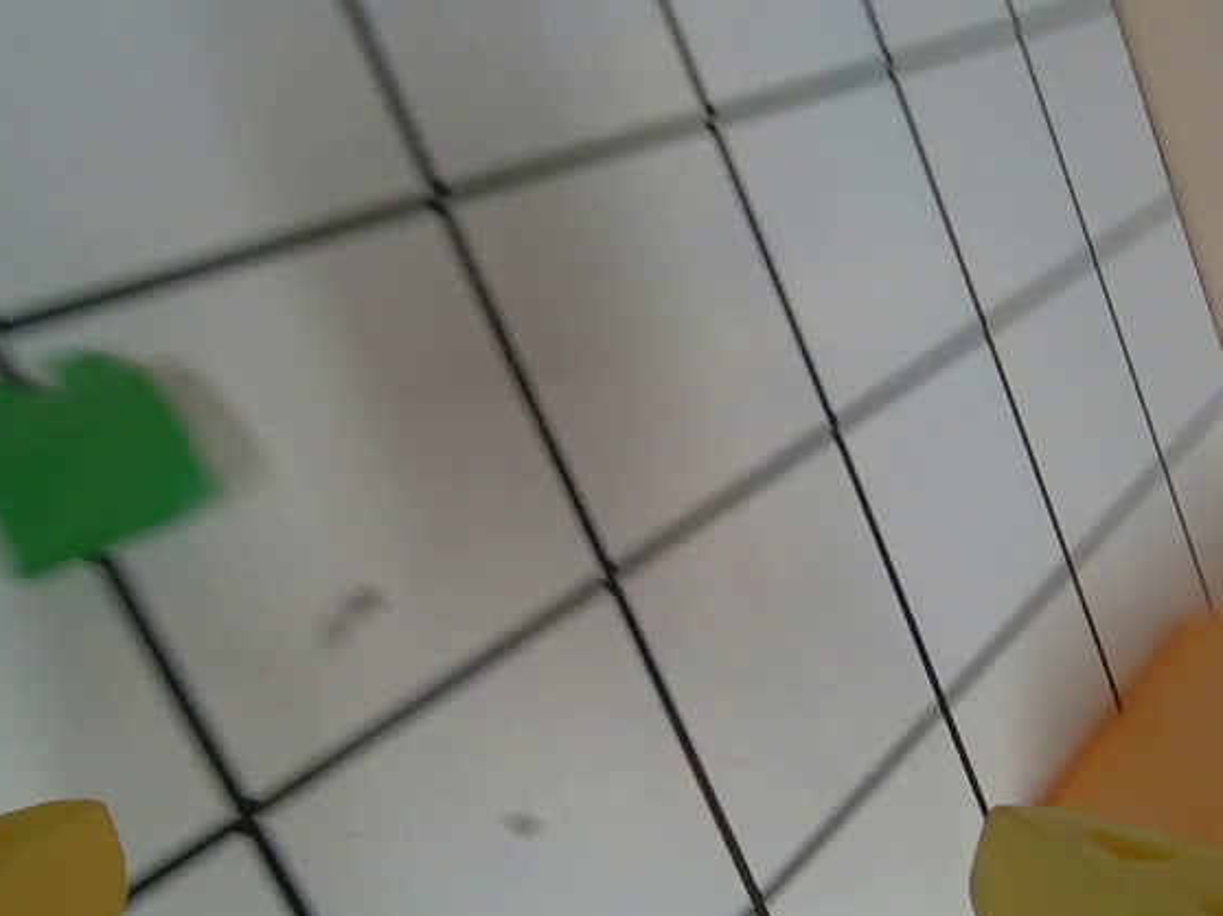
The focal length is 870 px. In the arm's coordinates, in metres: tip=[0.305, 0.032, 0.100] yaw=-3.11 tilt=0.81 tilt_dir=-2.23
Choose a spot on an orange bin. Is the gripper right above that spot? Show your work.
Orange bin: pixel (1175, 735)
Going straight down, the gripper lands at: (281, 755)
Gap right in the image ≈ 0.302 m
Gap up in the image ≈ -0.010 m, ignoring height (the point only appears above the landing spot because of the viewpoint)
Image right, in the arm's axes = (cos(yaw), sin(yaw)) = (cos(-3.11), sin(-3.11)) = (-1.000, -0.032)
Image up, in the arm's axes = (-sin(yaw), cos(yaw)) = (0.032, -1.000)
Move = gap right × image right + gap up × image up = 0.302 × (-1.000, -0.032) + (-0.010) × (0.032, -1.000) = (-0.302, 0.000) m
New position = tip + move = (0.305, 0.032) + (-0.302, 0.000) = (0.003, 0.032) m
Length of the move = √((-0.302)² + 0.000²) = 0.302 m
Lined up (within 0.02 m)? 0.302 ≥ 0.02, so no
